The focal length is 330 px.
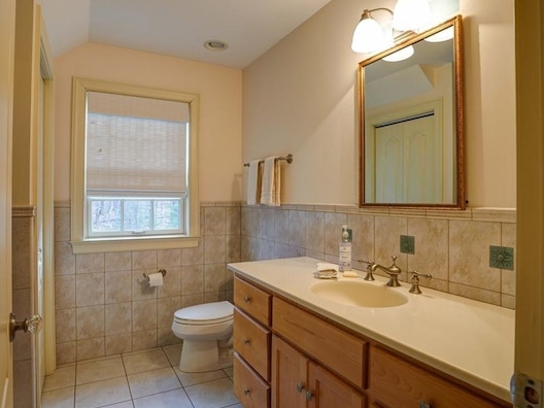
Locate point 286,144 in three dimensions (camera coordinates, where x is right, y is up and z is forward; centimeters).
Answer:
(11, 44, 246)

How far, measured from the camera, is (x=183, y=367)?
2432 millimetres

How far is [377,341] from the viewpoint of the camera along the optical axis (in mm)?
1035

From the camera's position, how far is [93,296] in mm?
2575

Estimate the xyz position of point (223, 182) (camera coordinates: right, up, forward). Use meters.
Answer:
(-0.46, 0.20, 3.09)

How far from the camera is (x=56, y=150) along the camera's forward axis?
2448mm

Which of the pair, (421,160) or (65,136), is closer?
(421,160)

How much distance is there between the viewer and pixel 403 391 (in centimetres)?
95

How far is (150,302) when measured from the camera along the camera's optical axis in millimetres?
2780

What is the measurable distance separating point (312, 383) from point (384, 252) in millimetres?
720

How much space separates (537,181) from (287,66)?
2.23 meters

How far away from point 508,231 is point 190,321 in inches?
76.8

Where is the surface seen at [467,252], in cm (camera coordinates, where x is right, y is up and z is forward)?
(77, -19, 134)

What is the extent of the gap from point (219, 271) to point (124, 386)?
116 cm

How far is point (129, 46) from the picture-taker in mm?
2645

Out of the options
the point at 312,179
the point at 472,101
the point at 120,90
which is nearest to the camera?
the point at 472,101

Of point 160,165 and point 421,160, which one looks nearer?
point 421,160

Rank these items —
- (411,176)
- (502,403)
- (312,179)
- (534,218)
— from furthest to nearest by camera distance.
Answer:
(312,179), (411,176), (502,403), (534,218)

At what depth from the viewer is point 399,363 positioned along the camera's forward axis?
0.97 meters

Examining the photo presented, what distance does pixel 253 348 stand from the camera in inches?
68.7

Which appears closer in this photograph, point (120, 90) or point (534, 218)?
point (534, 218)

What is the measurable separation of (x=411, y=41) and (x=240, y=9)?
1.16 metres

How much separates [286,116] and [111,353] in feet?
7.63
